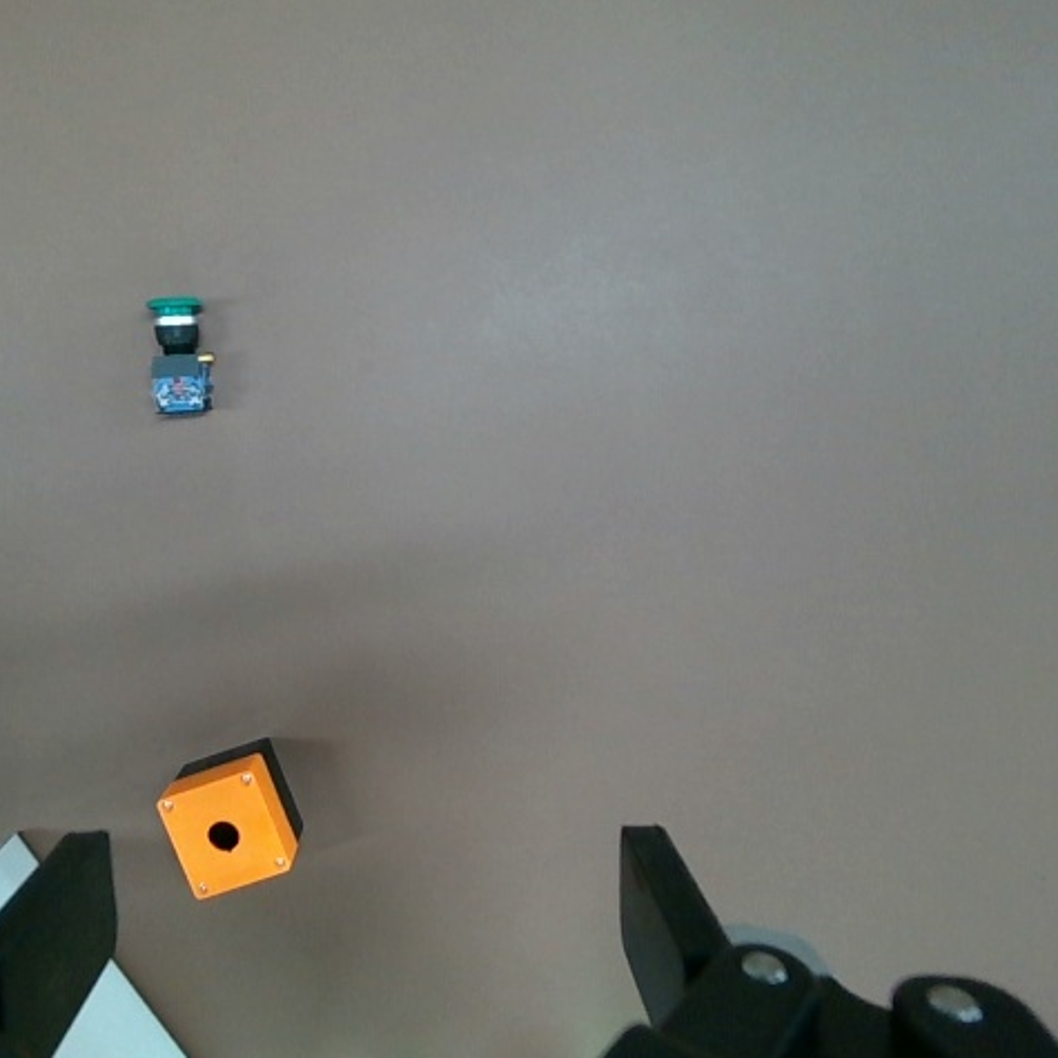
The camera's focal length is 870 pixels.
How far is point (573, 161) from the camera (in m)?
0.59
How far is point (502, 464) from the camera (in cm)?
62.2
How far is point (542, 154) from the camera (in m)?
0.59
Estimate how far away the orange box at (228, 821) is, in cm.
60.3
